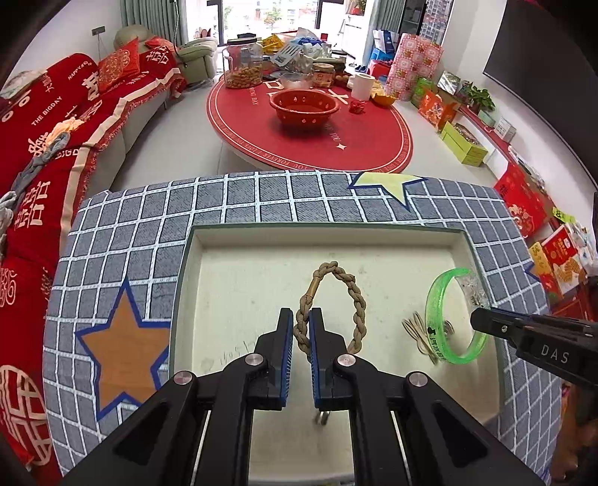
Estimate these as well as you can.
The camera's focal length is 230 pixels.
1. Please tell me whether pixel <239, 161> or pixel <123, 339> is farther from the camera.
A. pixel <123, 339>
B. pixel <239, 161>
B
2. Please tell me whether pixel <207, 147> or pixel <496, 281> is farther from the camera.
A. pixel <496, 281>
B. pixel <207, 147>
B
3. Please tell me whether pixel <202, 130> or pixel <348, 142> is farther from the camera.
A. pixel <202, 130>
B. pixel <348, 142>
A
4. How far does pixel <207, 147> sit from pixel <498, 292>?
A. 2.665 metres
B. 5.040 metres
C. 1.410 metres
C
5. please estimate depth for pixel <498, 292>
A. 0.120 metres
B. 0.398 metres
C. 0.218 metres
C
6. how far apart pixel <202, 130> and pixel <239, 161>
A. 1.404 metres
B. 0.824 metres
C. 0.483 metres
C
